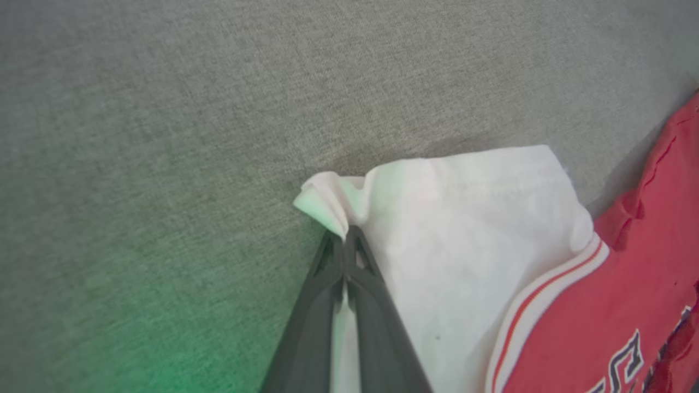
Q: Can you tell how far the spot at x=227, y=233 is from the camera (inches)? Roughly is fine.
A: 4
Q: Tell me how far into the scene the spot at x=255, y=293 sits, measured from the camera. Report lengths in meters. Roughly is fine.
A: 0.10
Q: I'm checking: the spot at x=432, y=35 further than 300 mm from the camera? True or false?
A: false
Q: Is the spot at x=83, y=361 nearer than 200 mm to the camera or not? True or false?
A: true
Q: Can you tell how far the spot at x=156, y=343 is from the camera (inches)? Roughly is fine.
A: 4
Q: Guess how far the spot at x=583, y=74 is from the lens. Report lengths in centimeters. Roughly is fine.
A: 18
